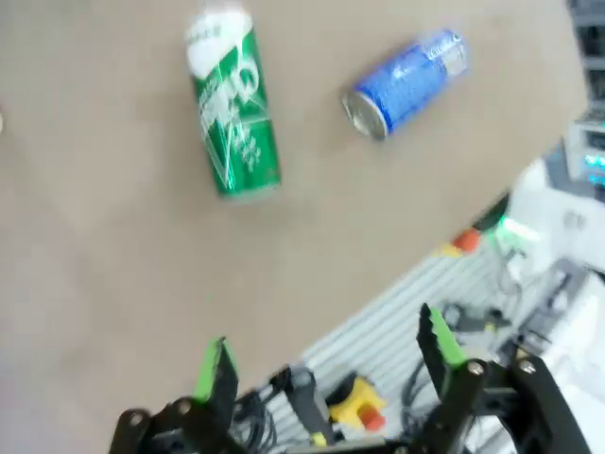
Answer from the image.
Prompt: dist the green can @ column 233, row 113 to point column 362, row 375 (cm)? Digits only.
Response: 52.9

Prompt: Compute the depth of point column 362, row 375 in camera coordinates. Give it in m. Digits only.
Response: 0.601

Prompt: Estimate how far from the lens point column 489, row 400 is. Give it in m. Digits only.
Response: 0.091

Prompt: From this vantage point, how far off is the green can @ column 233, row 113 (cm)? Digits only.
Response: 21.9

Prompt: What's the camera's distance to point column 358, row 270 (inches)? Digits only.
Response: 14.0

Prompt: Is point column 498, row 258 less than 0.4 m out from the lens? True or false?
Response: False.

